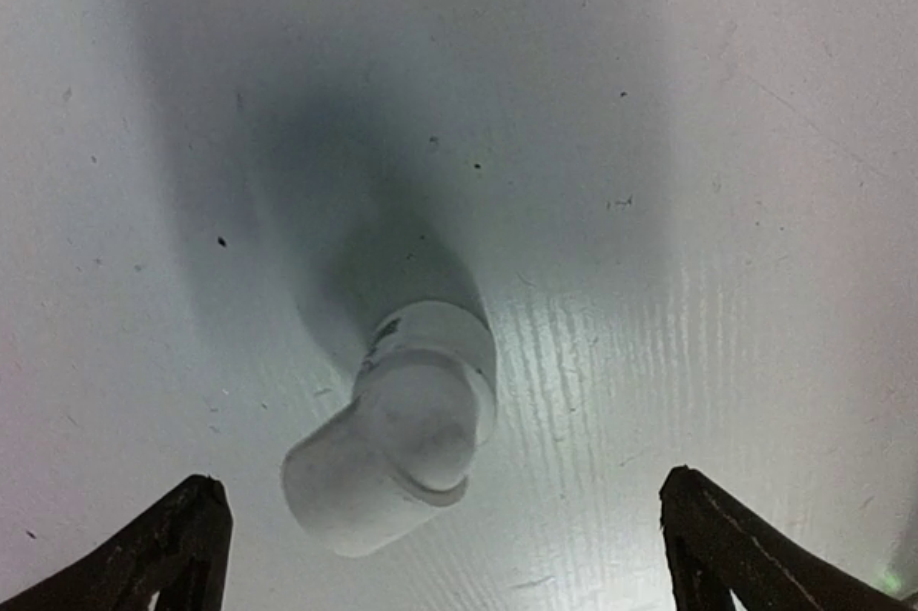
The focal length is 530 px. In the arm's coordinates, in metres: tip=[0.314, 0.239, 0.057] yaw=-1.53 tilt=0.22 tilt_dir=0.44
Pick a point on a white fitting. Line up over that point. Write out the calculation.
White fitting: pixel (386, 465)
Where the gripper would land: (456, 473)
Offset right in the image: about -0.015 m
Offset up in the image: about 0.005 m
Image right, in the arm's axes = (cos(yaw), sin(yaw)) = (cos(-1.53), sin(-1.53)) = (0.041, -0.999)
Image up, in the arm's axes = (-sin(yaw), cos(yaw)) = (0.999, 0.041)
Move = offset right * image right + offset up * image up = -0.015 * (0.041, -0.999) + 0.005 * (0.999, 0.041) = (0.004, 0.015) m
Target = tip + move = (0.314, 0.239) + (0.004, 0.015) = (0.318, 0.254) m
Length of the move = sqrt(0.004^2 + 0.015^2) = 0.016 m
Lined up to begin with (within 0.02 m)? 0.016 < 0.02, so yes
